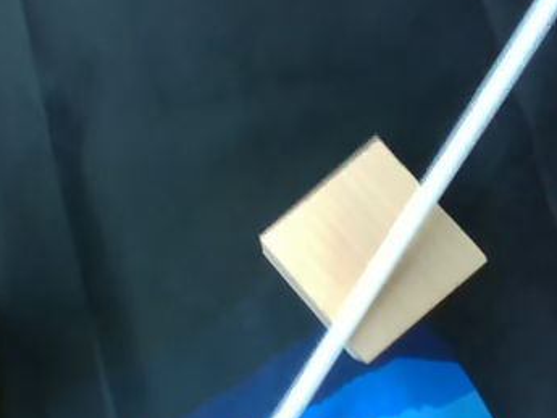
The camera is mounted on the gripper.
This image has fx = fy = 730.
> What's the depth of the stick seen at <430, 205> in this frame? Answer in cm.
roughly 26.7 centimeters
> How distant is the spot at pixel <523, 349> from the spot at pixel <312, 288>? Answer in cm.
roughly 11.2 centimeters
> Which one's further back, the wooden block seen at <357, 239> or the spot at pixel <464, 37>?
the spot at pixel <464, 37>
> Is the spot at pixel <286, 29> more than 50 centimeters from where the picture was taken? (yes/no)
no
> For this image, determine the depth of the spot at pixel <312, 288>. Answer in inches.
roughly 10.4 inches
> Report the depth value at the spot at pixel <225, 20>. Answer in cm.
roughly 34.4 centimeters
